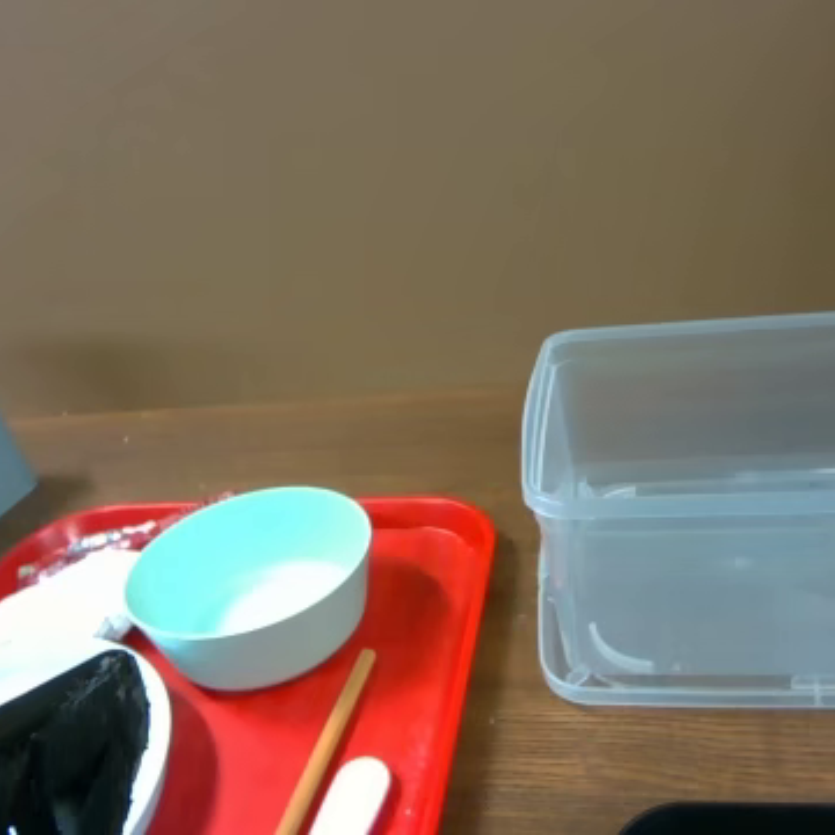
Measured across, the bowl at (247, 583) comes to 10.8 cm.
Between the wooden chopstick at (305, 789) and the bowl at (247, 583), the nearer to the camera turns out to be the wooden chopstick.
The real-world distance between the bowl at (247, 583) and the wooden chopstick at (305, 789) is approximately 14.1 cm.
